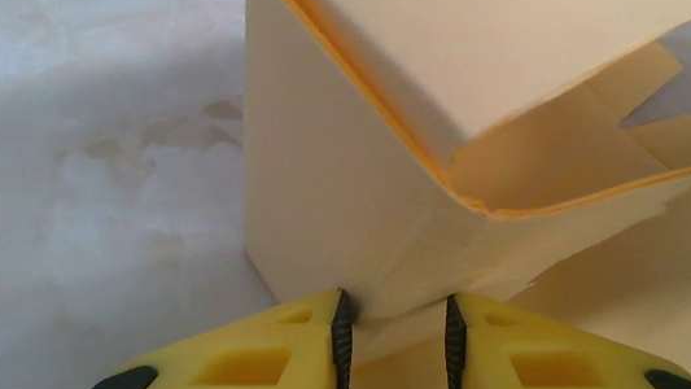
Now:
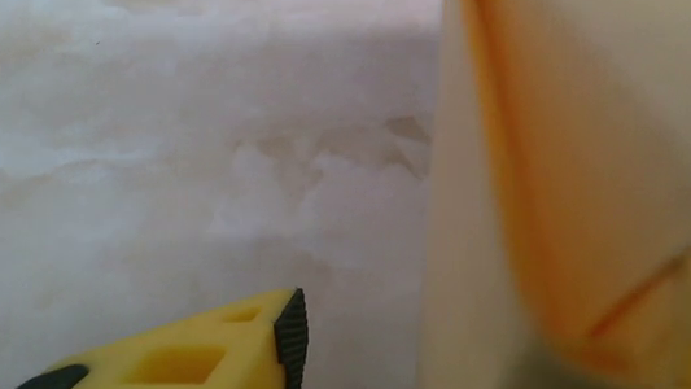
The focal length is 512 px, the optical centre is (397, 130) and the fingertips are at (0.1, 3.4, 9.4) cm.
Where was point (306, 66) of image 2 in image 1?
[115, 74]
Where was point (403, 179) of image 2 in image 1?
[230, 152]
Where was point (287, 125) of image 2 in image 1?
[109, 128]
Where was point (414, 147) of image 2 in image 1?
[233, 125]
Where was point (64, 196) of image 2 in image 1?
out of view
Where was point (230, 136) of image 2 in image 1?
[52, 149]
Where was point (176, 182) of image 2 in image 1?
[2, 202]
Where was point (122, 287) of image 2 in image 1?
out of view
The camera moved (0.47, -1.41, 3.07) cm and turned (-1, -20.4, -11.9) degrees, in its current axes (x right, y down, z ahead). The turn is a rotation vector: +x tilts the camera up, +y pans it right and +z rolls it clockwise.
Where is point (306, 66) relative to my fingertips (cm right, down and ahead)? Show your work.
Same point in image 1: (115, 74)
Lens distortion: small, but the parallax is too slight for a reliable depth
Depth ≈ 15.7 cm
Right of the camera = (x - centre x) · depth / focal length = (306 - 397) · 15.7 / 512 = -2.8 cm
Down from the camera = (y - centre y) · depth / focal length = (66 - 130) · 15.7 / 512 = -2.0 cm
From the fingertips = (right, down, depth) - fingertips = (-2.8, -2.0, 15.7) - (0.1, 3.4, 9.4) = (-2.9, -5.4, 6.3) cm
Would the fingertips close on that exact spot? no
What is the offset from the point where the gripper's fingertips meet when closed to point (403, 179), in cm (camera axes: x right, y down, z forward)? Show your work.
Same point in image 1: (230, 152)
Lens distortion: small
Corrected for the turn = (230, 152) rotated by (1, 20.4, 11.9) degrees = (417, 127)
Parallax in y = 127 - 179 = -52 px
Pixels from centre = 127 - 130 = -3 px
Depth = (focal length · move down - pixels from centre · move ahead) / parallax = (512 · (-1.41) - (-3) · 3.07) / (-52) = (-721.92 - (-9.21)) / (-52) = -712.71 / (-52) = 13.7 cm
Right of the camera = (x - centre x) · depth / focal length = (403 - 397) · 13.7 / 512 = 0.2 cm
Down from the camera = (y - centre y) · depth / focal length = (179 - 130) · 13.7 / 512 = 1.3 cm
From the fingertips = (right, down, depth) - fingertips = (0.2, 1.3, 13.7) - (0.1, 3.4, 9.4) = (0.1, -2.1, 4.3) cm
Would the fingertips close on that exact spot? no
